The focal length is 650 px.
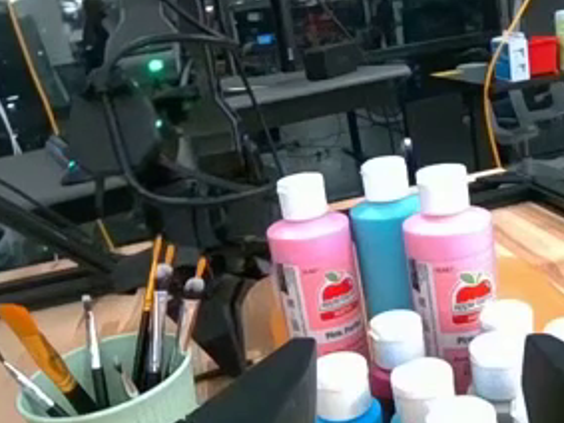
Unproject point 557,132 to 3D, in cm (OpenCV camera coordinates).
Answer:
(158.0, -45.4, 355.5)

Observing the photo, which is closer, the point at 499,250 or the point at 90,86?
the point at 90,86

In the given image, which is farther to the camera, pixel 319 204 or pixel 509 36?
pixel 509 36

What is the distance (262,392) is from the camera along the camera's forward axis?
0.082 meters

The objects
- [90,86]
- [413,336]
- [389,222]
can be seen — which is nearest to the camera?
[413,336]

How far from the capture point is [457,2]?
3581 mm

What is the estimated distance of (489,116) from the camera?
2.516 m

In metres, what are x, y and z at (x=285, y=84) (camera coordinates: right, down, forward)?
(0.014, -0.251, 1.319)

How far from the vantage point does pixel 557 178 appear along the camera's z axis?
78.6 centimetres

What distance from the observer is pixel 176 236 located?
0.506 meters

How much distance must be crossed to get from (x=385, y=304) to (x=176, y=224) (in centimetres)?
18.9

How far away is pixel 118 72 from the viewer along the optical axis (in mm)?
466

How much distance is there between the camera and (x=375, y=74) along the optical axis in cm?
126.9

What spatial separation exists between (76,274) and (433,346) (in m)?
0.564

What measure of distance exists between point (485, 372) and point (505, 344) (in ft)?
0.051

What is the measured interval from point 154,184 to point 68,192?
0.673 m

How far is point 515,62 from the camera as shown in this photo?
2351 millimetres

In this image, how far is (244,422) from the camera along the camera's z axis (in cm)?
7.3

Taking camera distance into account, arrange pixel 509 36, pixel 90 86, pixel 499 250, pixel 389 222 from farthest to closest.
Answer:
pixel 509 36 → pixel 499 250 → pixel 90 86 → pixel 389 222

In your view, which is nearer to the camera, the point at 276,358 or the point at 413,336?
the point at 276,358

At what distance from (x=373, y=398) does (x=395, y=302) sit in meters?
0.095

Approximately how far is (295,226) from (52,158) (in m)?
1.173

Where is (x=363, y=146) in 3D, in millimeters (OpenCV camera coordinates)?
(422, -323, 3250)
